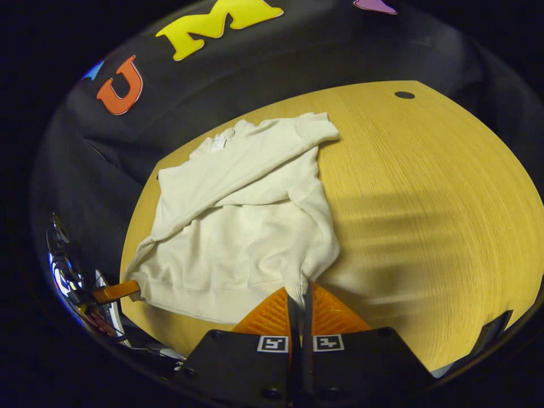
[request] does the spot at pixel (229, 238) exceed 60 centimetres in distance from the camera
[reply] No.
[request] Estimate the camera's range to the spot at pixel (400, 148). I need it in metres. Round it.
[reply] 0.22 metres.
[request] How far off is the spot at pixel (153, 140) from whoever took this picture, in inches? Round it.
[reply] 26 inches.
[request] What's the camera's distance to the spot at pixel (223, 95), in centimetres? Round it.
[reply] 49 centimetres.
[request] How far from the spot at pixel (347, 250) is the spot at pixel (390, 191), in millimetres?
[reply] 101 millimetres.
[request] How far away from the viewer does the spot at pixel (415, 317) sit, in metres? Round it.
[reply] 0.10 metres.
